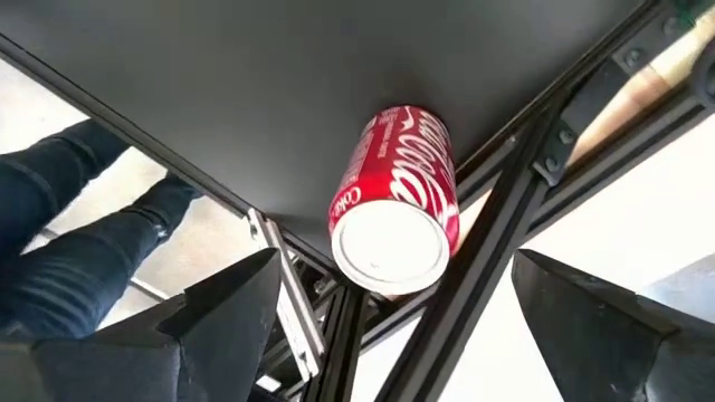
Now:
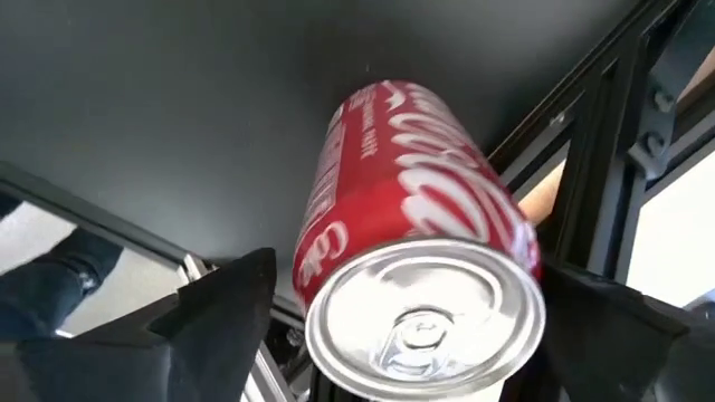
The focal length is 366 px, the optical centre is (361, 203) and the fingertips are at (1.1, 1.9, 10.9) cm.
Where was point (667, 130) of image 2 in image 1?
[562, 155]
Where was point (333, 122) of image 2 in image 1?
[367, 128]
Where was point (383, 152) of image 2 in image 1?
[389, 156]
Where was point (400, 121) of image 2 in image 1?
[404, 139]
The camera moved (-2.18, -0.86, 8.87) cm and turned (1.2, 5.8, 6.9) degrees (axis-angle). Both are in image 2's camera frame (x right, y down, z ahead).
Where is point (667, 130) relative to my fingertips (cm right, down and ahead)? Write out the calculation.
Match in image 1: (562, 155)
Lens distortion: small
Corrected for the turn = (562, 155) rotated by (-1.2, -5.8, -6.9) degrees = (509, 144)
Shift in x = 509 - 667 = -158 px
Pixels from centre = 509 - 361 = 148 px
Depth = (focal length * move right - pixels from centre * move ahead) / shift = (366 * (-2.18) - 148 * 8.87) / (-158) = (-797.88 - 1312.76) / (-158) = -2110.64 / (-158) = 13.4 cm
Right of the camera: about 11.4 cm
Down from the camera: about -2.7 cm
From the fingertips = (right, down, depth) - fingertips = (11.4, -2.7, 13.4) - (1.1, 1.9, 10.9) = (10.3, -4.6, 2.5) cm
If I closed now, would that point be between the fingertips? no
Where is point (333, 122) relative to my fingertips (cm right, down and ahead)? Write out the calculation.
Match in image 1: (367, 128)
Lens distortion: small
Corrected for the turn = (367, 128) rotated by (-1.2, -5.8, -6.9) degrees = (321, 138)
Shift in y = 138 - 122 = 16 px
Pixels from centre = 138 - 203 = -65 px
Depth = (focal length * move down - pixels from centre * move ahead) / shift = (366 * (-0.86) - (-65) * 8.87) / 16 = (-314.76 - (-576.55)) / 16 = 261.79 / 16 = 16.4 cm
Right of the camera = (x - centre x) * depth / focal length = (333 - 361) * 16.4 / 366 = -1.3 cm
Down from the camera = (y - centre y) * depth / focal length = (122 - 203) * 16.4 / 366 = -3.6 cm
From the fingertips = (right, down, depth) - fingertips = (-1.3, -3.6, 16.4) - (1.1, 1.9, 10.9) = (-2.4, -5.5, 5.5) cm
If I closed now, would that point be between the fingertips? no
